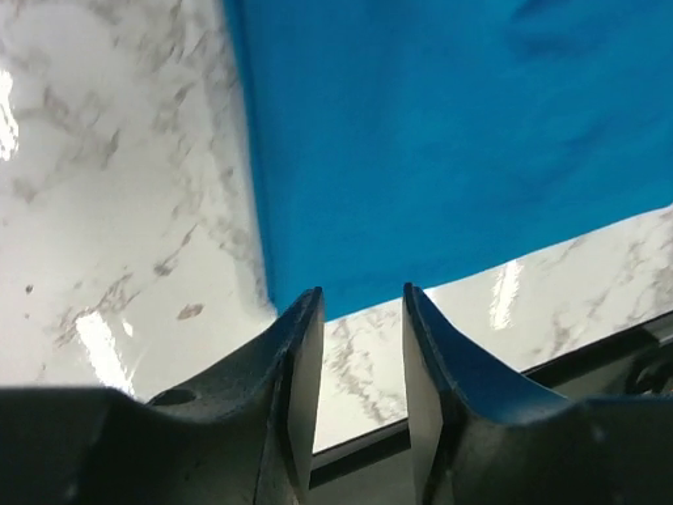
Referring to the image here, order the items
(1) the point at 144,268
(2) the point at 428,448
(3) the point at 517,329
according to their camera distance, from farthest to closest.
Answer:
(3) the point at 517,329 → (1) the point at 144,268 → (2) the point at 428,448

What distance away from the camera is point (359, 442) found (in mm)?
336

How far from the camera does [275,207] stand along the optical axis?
19.4 cm

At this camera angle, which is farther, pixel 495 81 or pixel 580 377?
pixel 580 377

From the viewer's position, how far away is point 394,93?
0.602ft

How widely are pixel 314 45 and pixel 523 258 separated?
0.604ft

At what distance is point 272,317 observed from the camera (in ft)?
0.790

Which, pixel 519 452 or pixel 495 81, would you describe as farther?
pixel 495 81

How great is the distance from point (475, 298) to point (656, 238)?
15.0 centimetres

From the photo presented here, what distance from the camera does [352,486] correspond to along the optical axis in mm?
355

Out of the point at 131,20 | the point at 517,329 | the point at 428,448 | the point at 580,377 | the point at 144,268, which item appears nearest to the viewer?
the point at 428,448

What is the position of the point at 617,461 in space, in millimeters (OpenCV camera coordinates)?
(17, 13, 31)

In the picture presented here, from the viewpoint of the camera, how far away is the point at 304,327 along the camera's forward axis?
11.2cm

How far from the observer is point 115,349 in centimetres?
21.7

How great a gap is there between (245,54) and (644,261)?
1.035 ft

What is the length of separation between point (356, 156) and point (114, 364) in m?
0.133

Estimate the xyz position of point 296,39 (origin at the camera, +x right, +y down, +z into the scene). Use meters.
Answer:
(-0.013, -0.067, 0.161)

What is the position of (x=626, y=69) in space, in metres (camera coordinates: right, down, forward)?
(0.133, -0.084, 0.223)

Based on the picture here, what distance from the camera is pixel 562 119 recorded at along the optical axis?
8.77 inches

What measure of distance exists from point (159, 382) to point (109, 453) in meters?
0.214

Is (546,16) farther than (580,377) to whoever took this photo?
No

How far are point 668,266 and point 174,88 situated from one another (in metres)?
0.366

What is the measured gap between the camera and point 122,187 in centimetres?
17.9
